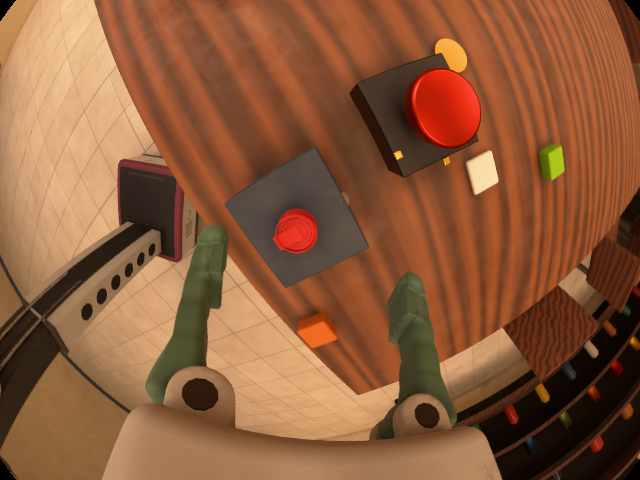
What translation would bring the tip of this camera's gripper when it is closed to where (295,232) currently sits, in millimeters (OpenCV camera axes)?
(-18, -24, 65)

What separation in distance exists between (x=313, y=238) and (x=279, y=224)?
1.27 inches

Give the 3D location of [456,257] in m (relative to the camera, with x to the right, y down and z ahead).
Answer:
(0.208, 0.027, 0.314)

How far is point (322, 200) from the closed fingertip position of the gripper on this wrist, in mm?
90

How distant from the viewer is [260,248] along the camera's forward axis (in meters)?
0.225

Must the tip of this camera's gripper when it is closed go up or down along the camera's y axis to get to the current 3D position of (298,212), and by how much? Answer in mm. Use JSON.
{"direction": "up", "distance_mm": 42}

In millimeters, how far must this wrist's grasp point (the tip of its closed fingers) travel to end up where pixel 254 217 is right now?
104

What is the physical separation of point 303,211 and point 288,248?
1.40 inches

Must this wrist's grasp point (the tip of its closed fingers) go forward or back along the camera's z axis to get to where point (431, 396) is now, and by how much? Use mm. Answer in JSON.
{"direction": "back", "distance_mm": 76}

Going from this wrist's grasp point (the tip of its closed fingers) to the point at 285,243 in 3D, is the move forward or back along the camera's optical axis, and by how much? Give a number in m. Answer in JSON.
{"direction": "forward", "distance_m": 0.069}

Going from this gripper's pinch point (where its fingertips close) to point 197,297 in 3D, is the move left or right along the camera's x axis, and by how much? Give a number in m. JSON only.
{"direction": "left", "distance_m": 0.042}

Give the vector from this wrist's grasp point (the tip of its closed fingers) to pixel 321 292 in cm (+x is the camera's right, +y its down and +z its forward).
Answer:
(0.6, 5.8, 19.8)

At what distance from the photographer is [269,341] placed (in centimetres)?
144.0

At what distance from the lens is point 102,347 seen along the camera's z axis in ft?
5.445

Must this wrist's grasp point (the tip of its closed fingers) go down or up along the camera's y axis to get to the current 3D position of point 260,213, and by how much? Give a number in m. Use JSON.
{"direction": "up", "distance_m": 0.042}

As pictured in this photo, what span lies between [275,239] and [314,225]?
37 millimetres

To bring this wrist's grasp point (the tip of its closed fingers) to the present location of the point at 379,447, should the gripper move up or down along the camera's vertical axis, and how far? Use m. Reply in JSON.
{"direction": "down", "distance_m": 0.025}

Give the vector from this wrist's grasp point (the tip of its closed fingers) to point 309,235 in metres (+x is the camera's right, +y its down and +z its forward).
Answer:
(-0.006, -0.022, 0.069)

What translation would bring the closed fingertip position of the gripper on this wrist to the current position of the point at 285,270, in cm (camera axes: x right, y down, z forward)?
(-3.2, 1.3, 10.2)

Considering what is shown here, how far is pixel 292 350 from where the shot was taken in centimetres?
148.0
